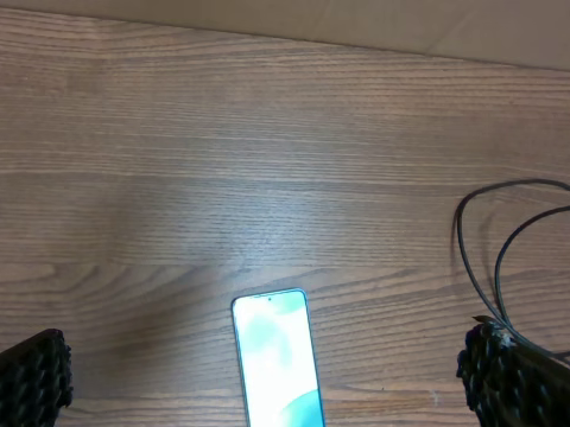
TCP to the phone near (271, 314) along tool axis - 23 centimeters
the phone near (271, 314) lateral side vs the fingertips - right
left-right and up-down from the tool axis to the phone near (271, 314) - 2 centimeters to the right and 19 centimeters down
